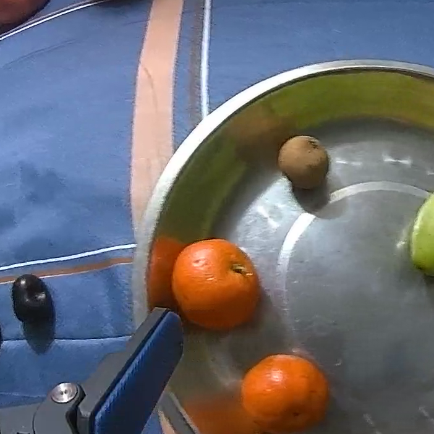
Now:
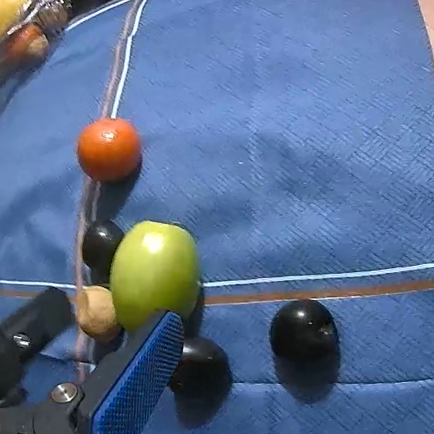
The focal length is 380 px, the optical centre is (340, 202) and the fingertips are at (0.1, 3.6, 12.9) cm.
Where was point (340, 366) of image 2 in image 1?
[55, 326]
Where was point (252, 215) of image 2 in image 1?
[14, 220]
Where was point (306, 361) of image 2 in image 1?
[37, 322]
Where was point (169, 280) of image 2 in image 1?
out of view
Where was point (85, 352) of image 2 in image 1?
out of view
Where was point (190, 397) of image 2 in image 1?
out of view
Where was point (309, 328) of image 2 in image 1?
[24, 293]
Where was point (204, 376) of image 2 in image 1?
out of view
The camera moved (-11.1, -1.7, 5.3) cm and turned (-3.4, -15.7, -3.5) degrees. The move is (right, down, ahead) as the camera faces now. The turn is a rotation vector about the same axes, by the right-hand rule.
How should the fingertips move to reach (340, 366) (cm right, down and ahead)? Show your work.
Same point in image 1: (55, 326)
Lens distortion: too large to triangulate
Depth ≈ 14.3 cm
Right of the camera ≈ 0.0 cm
Down from the camera ≈ 6.6 cm
From the fingertips = (right, down, depth) - fingertips = (0.0, 6.6, 14.3) - (0.1, 3.6, 12.9) = (-0.1, 3.0, 1.4) cm
Between the fingers? no
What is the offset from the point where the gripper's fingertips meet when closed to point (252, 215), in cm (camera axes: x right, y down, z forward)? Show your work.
Same point in image 1: (14, 220)
Lens distortion: too large to triangulate
Depth ≈ 16.7 cm
Right of the camera = (x - centre x) · depth / focal length = (252 - 340) · 16.7 / 380 = -3.9 cm
Down from the camera = (y - centre y) · depth / focal length = (215 - 202) · 16.7 / 380 = 0.6 cm
From the fingertips = (right, down, depth) - fingertips = (-3.9, 0.6, 16.7) - (0.1, 3.6, 12.9) = (-4.0, -3.0, 3.8) cm
Between the fingers? no
